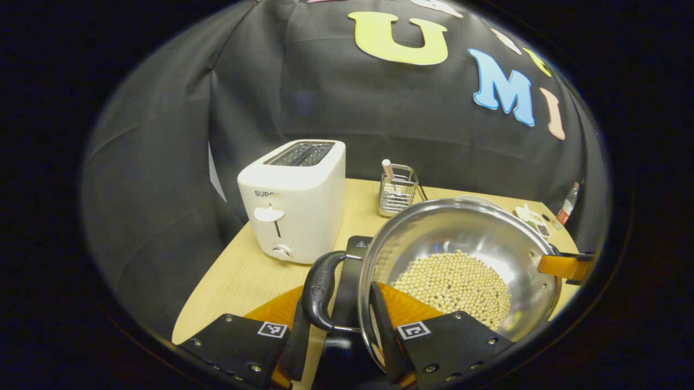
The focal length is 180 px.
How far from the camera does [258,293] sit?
0.681 feet

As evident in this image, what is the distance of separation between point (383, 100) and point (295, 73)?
0.298m

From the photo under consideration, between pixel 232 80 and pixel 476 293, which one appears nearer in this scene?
pixel 476 293

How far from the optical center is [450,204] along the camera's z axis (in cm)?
21.8

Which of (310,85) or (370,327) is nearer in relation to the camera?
(370,327)

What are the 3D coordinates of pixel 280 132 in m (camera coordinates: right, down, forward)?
(-0.225, -0.242, 0.535)

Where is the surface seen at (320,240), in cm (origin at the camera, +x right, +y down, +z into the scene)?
(-3.9, 7.4, 24.6)

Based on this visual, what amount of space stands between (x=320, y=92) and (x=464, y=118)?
0.486 meters

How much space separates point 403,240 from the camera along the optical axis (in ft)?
0.660

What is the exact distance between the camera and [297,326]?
66 millimetres

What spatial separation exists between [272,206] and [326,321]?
159 mm

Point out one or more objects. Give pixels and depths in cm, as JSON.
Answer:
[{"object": "toaster", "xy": [292, 201], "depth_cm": 19.7}, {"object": "pot handle", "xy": [317, 290], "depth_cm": 10.2}, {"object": "cooktop", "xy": [358, 244], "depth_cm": 26.8}]

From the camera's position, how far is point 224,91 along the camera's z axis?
16.28 inches

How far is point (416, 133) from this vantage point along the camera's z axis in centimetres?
51.0

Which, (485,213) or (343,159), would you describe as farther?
(343,159)

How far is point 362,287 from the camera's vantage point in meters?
0.114

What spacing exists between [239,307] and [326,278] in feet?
0.663

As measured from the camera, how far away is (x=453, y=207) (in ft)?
0.711
